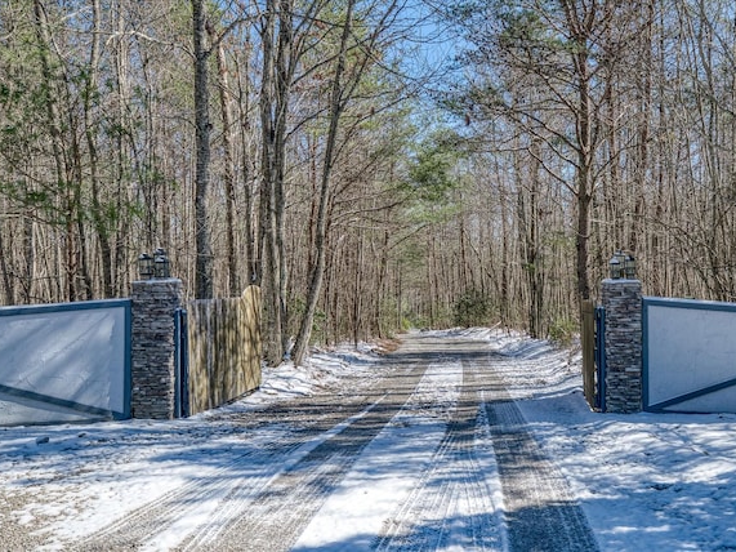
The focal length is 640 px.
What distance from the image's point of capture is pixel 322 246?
16050mm

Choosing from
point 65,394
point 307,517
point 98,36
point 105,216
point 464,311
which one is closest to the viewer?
point 307,517

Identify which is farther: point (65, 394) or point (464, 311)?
point (464, 311)

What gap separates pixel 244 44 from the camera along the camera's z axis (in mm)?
18526

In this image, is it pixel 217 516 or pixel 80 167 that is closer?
pixel 217 516

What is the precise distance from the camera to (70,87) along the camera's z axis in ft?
38.8

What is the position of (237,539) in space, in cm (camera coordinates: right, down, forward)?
(-87, 175, 426)

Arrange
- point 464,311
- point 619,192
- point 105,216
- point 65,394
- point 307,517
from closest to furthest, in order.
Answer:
point 307,517
point 65,394
point 105,216
point 619,192
point 464,311

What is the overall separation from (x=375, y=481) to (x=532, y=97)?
1581 cm

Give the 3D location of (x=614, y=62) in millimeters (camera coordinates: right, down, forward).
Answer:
(4725, -4093, 12187)

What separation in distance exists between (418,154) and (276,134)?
635cm

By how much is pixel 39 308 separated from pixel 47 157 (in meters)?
4.73

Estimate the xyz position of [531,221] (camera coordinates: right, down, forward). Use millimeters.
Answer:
(6753, -2258, 26244)

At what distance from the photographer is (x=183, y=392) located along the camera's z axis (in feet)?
29.8

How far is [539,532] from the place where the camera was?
4.41 m

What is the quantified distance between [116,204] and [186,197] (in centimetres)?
1514

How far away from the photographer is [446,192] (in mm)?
21228

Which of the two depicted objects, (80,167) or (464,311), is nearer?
(80,167)

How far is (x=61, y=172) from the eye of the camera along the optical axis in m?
11.7

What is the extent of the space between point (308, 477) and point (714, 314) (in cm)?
614

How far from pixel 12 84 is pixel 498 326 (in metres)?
33.4

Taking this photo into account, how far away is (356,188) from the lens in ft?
77.4

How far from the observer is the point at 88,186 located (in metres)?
11.8
